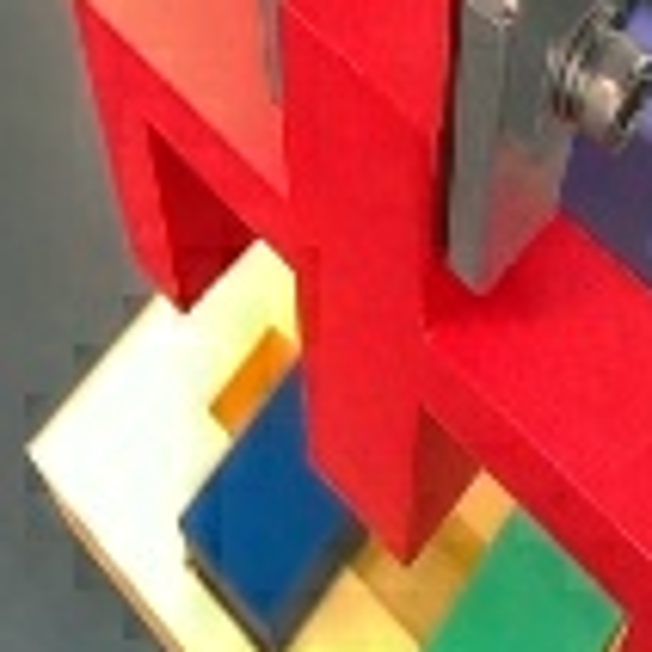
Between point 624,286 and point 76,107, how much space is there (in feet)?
1.11

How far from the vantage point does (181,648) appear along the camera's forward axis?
295 millimetres

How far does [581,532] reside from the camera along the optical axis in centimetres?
14.7

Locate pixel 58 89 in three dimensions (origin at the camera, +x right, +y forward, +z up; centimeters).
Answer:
(-12.4, 45.0, 8.3)

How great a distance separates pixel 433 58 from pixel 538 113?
0.068 ft

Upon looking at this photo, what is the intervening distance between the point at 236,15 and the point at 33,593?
0.733 feet

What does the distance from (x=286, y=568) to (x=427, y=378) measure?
4.72 inches

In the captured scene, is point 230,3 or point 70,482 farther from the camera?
point 70,482

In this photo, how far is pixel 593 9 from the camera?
114mm

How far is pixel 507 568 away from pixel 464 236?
0.15 m

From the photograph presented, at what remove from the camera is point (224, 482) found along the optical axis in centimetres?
27.9

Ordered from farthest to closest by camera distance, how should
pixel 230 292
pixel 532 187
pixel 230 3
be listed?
pixel 230 292, pixel 230 3, pixel 532 187

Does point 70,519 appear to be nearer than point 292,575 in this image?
No

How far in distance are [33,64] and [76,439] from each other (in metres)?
0.19

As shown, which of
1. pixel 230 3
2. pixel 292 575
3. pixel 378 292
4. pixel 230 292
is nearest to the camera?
pixel 378 292

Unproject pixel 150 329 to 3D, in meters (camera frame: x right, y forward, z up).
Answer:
(-0.060, 0.334, -0.001)

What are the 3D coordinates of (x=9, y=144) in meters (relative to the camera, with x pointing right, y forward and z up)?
(-0.143, 0.438, 0.062)

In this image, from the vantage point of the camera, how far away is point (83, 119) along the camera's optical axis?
442 mm

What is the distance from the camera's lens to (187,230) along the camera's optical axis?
9.12 inches

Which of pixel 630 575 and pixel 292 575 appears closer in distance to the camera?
pixel 630 575

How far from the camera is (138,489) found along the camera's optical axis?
31.1 cm

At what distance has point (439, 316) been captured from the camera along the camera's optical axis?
6.12 inches

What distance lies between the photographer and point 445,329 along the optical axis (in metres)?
0.15
